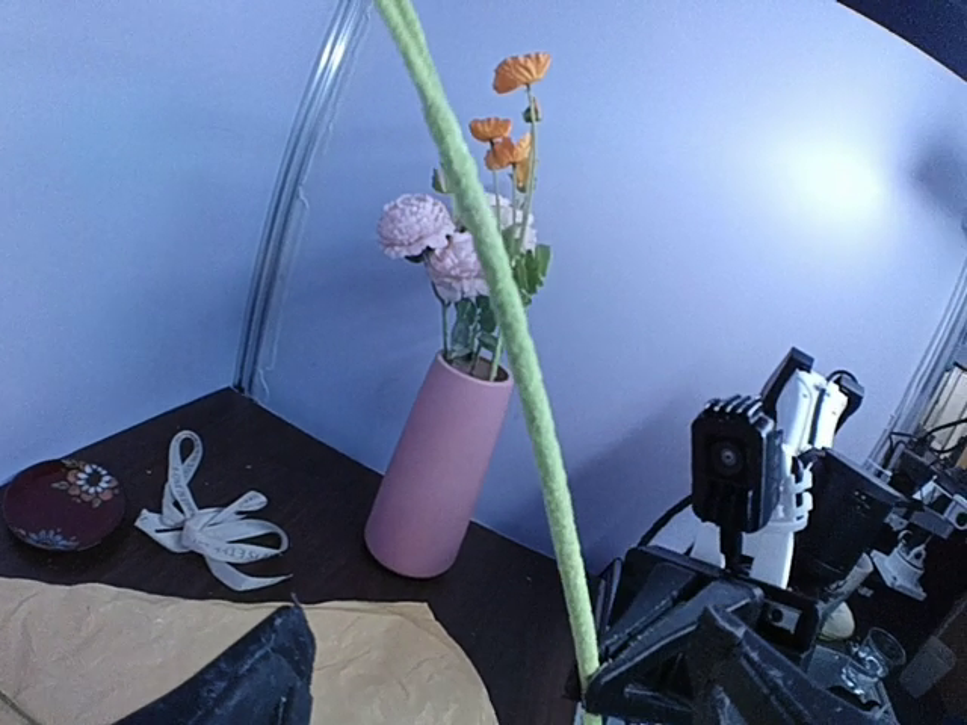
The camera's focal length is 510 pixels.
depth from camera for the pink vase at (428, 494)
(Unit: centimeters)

I'd estimate 54.5 centimeters.

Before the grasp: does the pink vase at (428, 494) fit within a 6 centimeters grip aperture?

no

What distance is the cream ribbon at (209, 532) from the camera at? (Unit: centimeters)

Around 49.6 centimeters.

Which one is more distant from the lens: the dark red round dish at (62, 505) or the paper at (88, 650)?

The dark red round dish is further away.

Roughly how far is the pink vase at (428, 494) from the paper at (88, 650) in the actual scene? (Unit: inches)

roughly 15.5 inches

